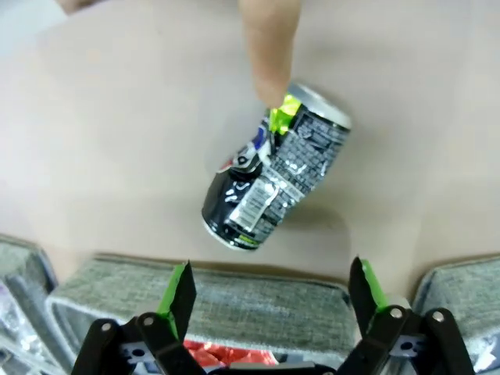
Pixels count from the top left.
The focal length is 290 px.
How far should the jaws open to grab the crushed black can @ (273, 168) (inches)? Approx. 2.0 in.
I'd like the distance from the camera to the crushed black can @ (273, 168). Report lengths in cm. Approx. 17.4 cm.
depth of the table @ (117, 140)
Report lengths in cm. Approx. 23.4 cm.
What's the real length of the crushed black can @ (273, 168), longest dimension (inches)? Approx. 4.3 in.
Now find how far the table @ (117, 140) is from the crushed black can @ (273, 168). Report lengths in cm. Approx. 14.7 cm.
